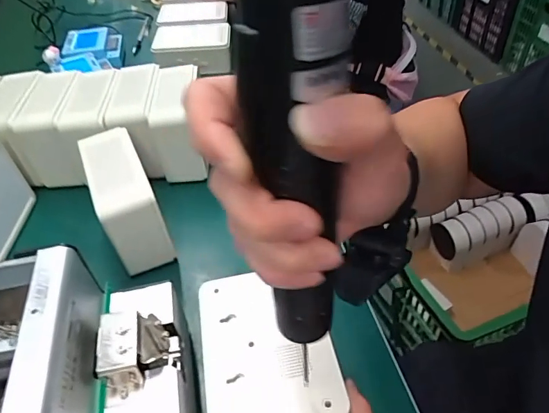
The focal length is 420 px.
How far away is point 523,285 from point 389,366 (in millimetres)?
860

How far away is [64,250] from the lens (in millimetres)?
295

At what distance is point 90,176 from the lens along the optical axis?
41.6cm

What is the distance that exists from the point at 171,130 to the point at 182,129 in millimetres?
14

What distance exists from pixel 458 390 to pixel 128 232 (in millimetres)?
375

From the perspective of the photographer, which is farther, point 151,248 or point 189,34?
point 189,34

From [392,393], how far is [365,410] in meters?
0.058

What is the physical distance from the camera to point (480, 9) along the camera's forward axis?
2.005 meters

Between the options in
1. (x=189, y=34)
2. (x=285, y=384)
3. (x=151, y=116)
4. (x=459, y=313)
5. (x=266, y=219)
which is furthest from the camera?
(x=459, y=313)

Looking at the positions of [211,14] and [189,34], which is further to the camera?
[211,14]

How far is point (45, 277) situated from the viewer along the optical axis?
276 millimetres

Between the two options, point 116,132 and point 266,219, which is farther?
point 116,132

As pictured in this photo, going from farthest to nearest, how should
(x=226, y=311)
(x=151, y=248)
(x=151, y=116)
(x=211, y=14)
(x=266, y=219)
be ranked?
(x=211, y=14), (x=151, y=116), (x=151, y=248), (x=226, y=311), (x=266, y=219)

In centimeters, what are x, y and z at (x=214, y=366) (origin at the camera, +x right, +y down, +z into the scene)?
(-4.7, 12.4, 32.7)

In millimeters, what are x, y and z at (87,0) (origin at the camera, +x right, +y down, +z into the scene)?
(-488, -538, 1096)

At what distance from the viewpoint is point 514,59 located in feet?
6.293

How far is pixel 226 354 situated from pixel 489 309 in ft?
2.981

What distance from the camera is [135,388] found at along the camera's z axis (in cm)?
29.0

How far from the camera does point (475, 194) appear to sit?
391 millimetres

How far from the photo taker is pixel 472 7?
82.63 inches

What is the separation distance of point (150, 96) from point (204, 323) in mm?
304

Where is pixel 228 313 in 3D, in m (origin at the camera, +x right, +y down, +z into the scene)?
(-0.040, 0.091, 0.359)

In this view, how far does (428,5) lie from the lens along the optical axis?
2449 millimetres
